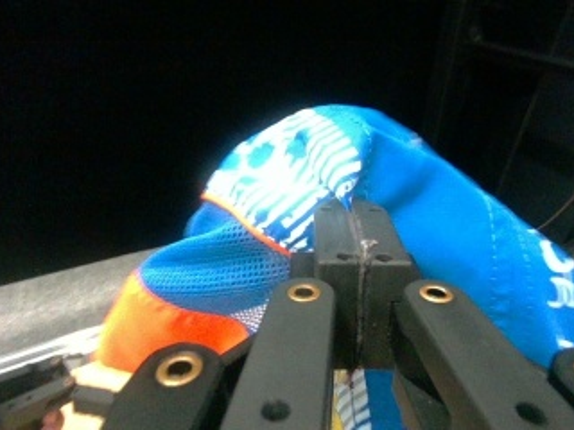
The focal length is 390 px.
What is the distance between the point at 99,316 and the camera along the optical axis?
120.8cm

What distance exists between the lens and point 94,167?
1.080 meters

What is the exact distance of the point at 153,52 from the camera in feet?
3.130

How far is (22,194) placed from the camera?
104.8 cm

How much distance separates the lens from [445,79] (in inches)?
49.16

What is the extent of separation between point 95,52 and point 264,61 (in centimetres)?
41.1

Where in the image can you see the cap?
(467, 223)

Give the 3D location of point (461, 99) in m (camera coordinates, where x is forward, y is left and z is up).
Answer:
(1.310, -0.605, 0.400)

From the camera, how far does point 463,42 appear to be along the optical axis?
117.6cm

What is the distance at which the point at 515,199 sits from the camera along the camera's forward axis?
1356 mm

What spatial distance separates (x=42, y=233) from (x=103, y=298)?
264 millimetres

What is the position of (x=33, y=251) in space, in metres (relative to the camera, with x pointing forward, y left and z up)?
(1.164, 0.733, -0.107)

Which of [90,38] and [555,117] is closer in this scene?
[90,38]

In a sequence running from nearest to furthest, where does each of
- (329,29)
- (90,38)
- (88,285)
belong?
(90,38) → (329,29) → (88,285)

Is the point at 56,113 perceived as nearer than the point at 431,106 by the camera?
Yes

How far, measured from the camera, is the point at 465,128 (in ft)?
4.494

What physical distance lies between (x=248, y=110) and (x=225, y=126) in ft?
0.273

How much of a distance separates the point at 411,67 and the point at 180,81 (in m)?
0.734
